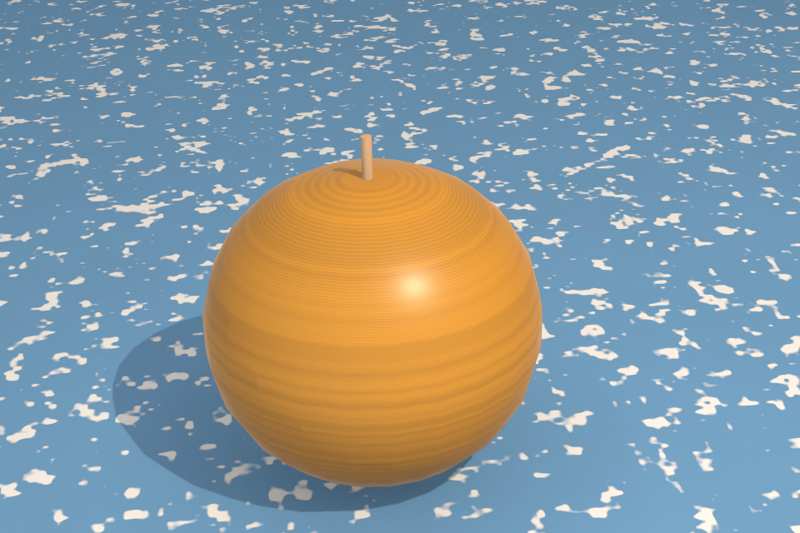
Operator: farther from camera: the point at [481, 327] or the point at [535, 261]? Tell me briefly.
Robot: The point at [535, 261] is further.
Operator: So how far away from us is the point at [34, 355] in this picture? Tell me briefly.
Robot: Maybe 40.0cm.
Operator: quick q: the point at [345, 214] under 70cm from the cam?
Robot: Yep.
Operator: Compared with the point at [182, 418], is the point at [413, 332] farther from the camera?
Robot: Nope.
